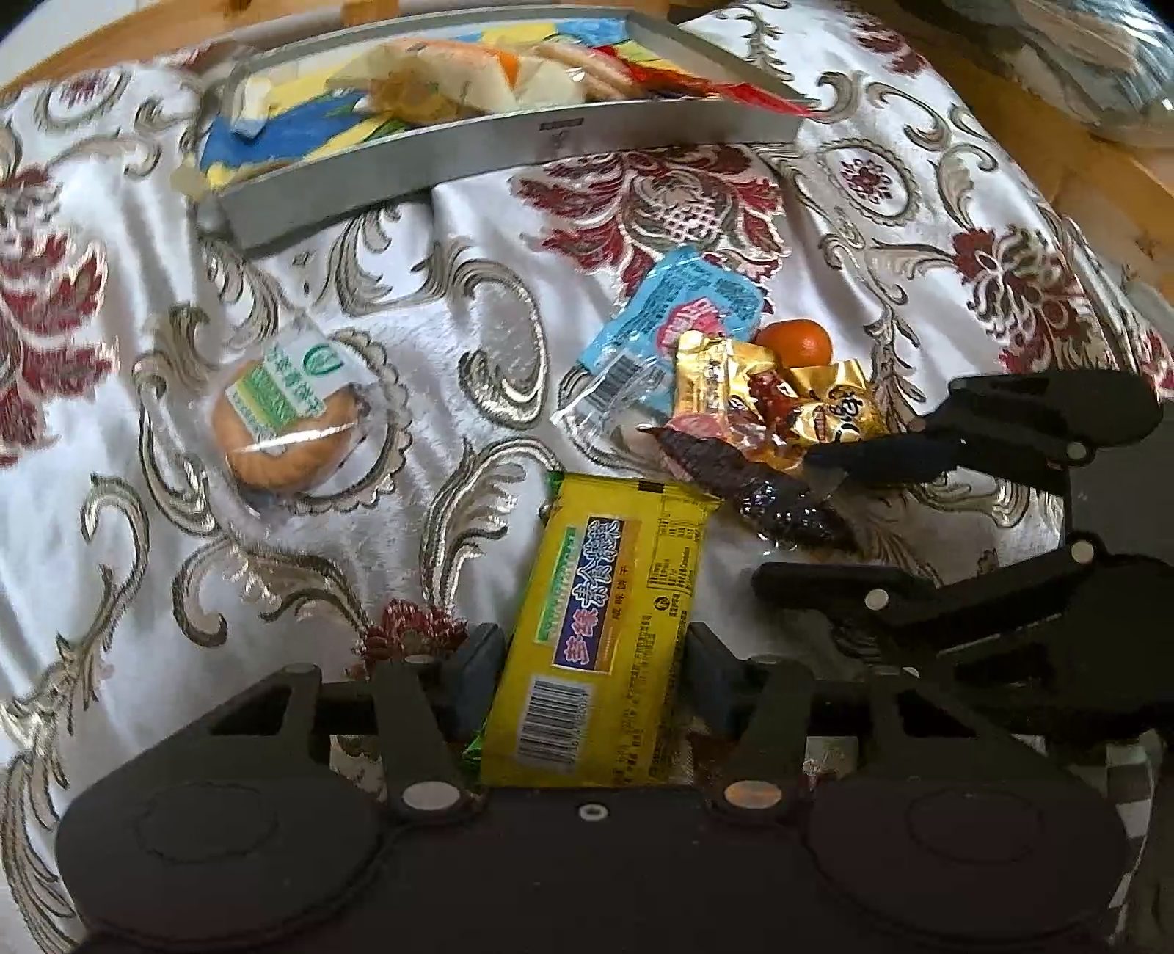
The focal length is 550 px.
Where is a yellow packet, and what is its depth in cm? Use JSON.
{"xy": [585, 693], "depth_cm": 13.4}
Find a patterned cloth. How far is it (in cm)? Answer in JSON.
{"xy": [148, 597], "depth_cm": 12.6}
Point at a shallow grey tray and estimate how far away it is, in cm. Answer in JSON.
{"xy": [287, 200], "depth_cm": 18.8}
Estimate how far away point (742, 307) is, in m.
0.234
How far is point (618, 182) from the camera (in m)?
0.237
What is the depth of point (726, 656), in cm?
12.2
